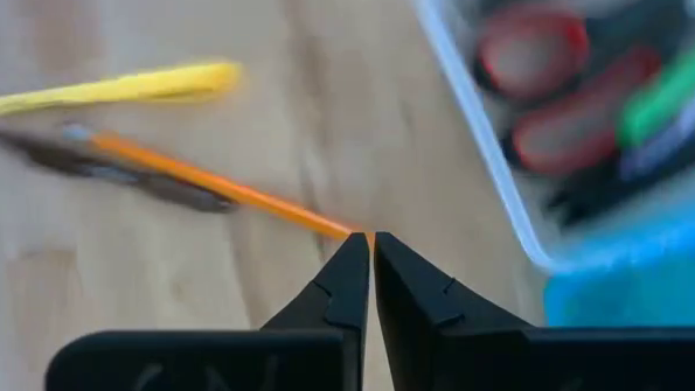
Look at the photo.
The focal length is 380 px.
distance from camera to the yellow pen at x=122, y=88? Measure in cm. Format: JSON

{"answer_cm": 18.3}

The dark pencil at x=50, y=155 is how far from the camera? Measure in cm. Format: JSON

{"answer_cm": 19.4}

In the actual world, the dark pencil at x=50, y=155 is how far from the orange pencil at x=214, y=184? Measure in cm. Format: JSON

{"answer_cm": 9.2}

